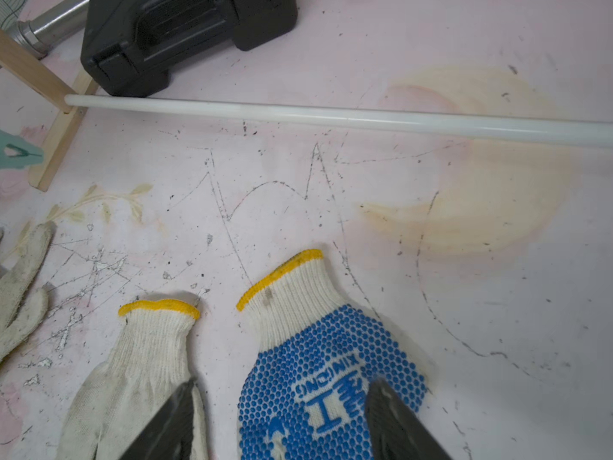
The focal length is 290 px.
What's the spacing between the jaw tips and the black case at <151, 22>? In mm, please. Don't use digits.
Three hundred sixty-five millimetres.

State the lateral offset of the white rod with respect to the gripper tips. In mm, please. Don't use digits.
Right one hundred forty-five millimetres.

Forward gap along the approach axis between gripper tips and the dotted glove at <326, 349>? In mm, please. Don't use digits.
Seventy-eight millimetres.

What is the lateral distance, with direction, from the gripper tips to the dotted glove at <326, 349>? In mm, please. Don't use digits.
Right thirty-one millimetres.

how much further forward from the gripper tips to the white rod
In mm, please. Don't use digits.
One hundred thirty-three millimetres.

